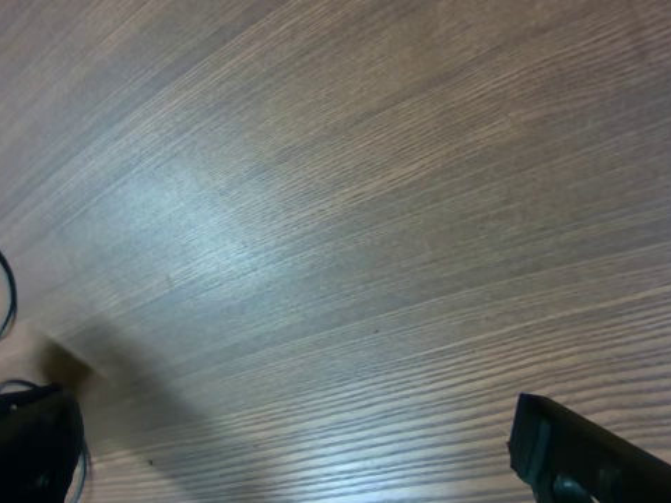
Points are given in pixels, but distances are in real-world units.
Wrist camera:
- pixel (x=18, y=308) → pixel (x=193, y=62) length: 0.336 m.
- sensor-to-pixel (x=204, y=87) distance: 0.350 m.
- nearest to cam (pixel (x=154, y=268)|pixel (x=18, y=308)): Pixel (x=154, y=268).
